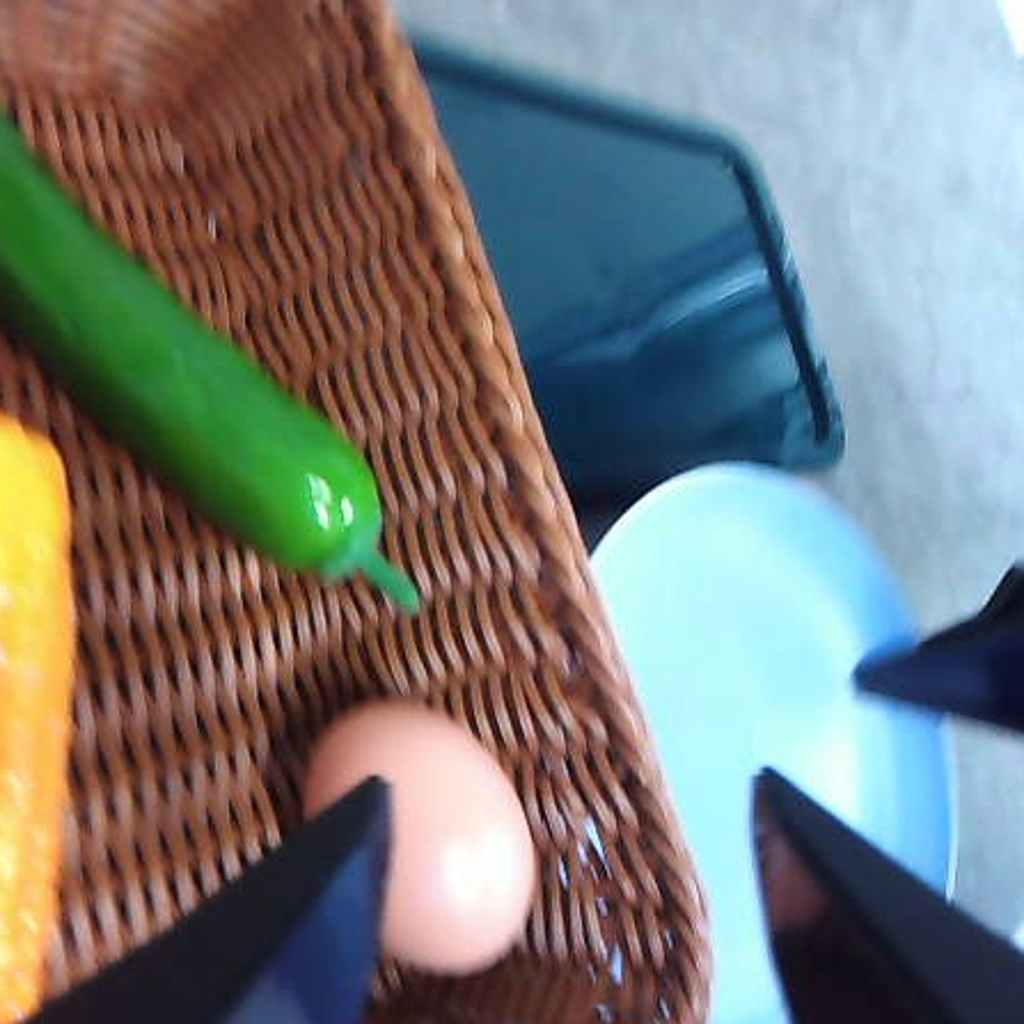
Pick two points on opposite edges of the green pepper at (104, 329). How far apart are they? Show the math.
Real span ≈ 2.9 cm
Opposite edges: (56, 376), (159, 278)
Apparent span = sqrt((159 - 56)^2 + (376 - 278)^2) = 142 px
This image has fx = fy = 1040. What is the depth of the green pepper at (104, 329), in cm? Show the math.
Depth = focal length * real span / apparent span = 1040 * 2.9 / 142 = 21.2 cm
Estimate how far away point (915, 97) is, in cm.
70.3
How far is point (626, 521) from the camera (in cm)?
33.9
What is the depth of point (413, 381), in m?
0.251
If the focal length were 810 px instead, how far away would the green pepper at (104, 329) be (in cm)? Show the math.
Depth = focal length * real span / apparent span = 810 * 2.9 / 142 = 16.5 cm
